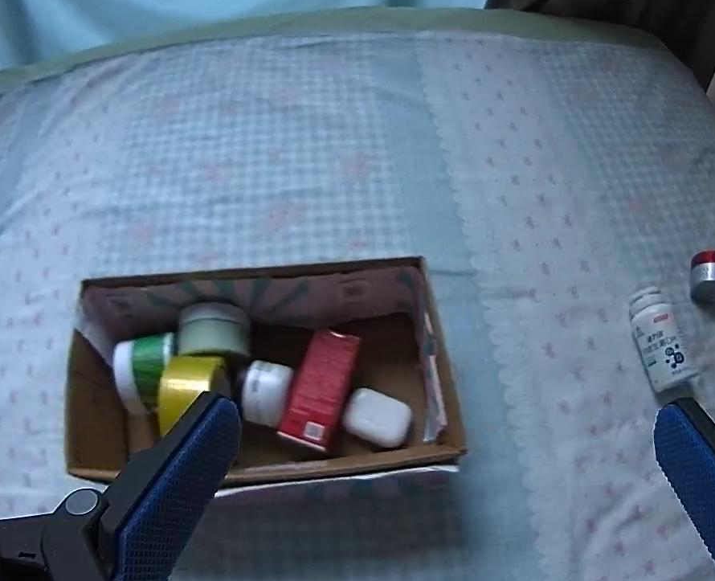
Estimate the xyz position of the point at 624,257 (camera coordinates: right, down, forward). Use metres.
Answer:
(0.291, -0.034, 0.487)

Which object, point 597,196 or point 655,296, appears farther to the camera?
point 597,196

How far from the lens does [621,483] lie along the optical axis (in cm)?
38.0

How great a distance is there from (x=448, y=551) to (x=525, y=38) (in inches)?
27.38

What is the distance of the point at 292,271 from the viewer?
1.295ft

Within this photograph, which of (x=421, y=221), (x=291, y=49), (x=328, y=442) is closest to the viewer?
(x=328, y=442)

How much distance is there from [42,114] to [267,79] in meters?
0.372

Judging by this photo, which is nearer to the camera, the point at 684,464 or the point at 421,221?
the point at 684,464

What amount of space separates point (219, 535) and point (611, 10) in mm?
994

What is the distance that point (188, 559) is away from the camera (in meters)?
0.366

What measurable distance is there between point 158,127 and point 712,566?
2.625 ft

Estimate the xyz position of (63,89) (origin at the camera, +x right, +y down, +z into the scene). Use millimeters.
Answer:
(-481, -297, 638)

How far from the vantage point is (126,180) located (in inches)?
21.83

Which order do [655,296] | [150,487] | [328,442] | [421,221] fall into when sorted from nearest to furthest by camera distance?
1. [150,487]
2. [328,442]
3. [655,296]
4. [421,221]

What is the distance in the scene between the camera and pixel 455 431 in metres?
0.331

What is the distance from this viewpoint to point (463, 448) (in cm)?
32.2

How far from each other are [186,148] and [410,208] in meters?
0.291

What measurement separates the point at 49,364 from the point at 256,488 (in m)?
0.294

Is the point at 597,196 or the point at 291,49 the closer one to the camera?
the point at 597,196

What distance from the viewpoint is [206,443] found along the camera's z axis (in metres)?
0.103

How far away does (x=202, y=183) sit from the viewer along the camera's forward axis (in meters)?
0.547

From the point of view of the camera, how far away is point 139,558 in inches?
2.84

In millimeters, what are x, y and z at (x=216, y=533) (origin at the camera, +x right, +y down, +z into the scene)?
(-128, 207, 378)
